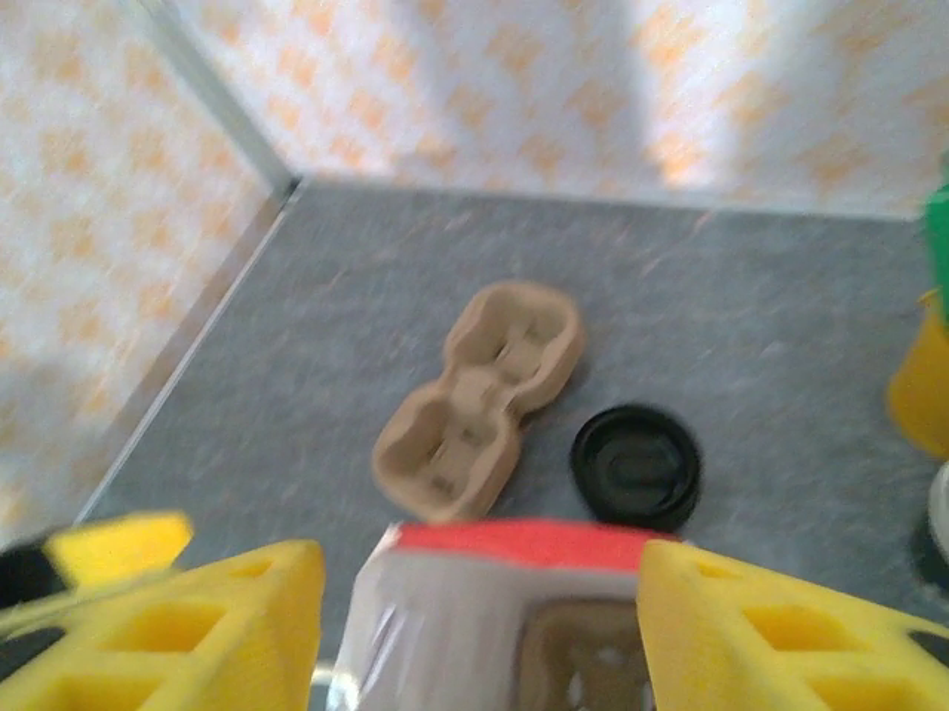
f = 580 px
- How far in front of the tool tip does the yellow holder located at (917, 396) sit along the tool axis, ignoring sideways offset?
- 0.268m
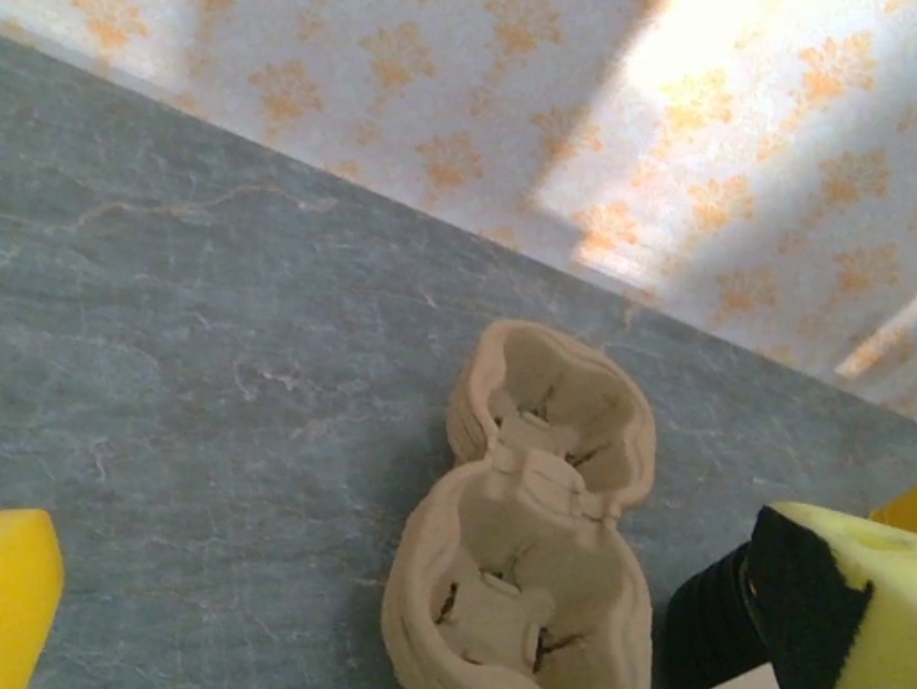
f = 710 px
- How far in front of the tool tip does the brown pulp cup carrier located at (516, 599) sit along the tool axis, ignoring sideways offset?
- 0.158m
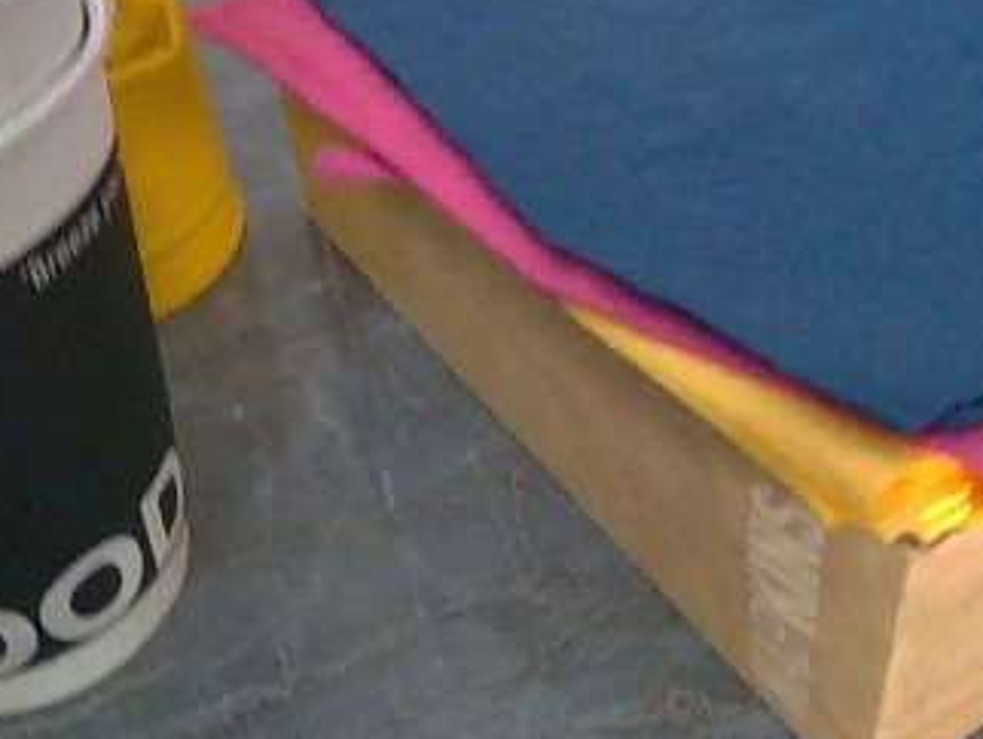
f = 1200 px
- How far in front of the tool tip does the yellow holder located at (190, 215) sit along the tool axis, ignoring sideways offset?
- 0.198m
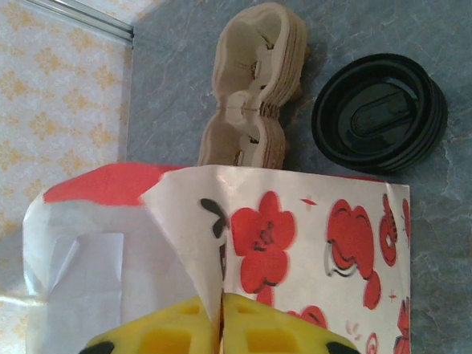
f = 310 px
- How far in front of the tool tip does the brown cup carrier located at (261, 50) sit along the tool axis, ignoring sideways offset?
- 0.333m
